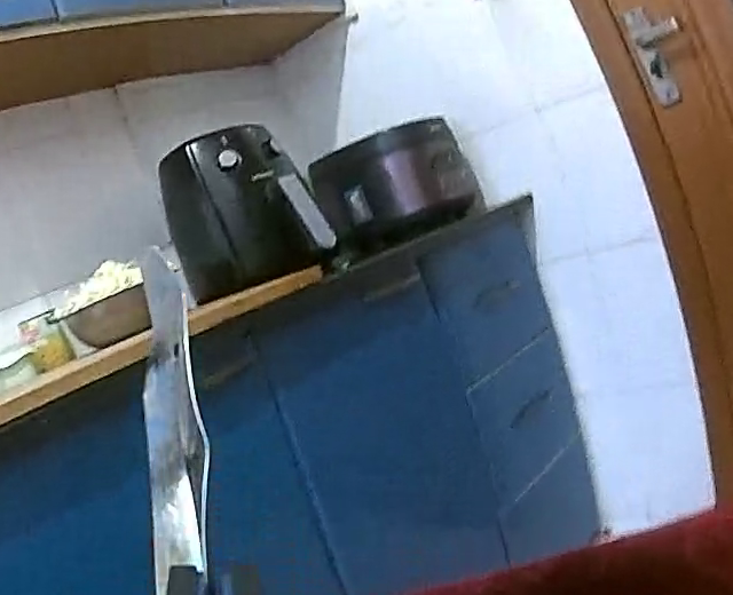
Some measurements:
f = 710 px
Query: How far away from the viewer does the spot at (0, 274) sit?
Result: about 44.7 inches
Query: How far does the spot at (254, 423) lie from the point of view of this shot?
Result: about 33.9 inches
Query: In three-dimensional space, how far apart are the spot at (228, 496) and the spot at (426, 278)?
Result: about 20.6 inches
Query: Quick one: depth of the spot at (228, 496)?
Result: about 31.8 inches
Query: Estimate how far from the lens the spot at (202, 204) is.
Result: about 45.8 inches
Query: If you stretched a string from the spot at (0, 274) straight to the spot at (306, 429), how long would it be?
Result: about 25.6 inches
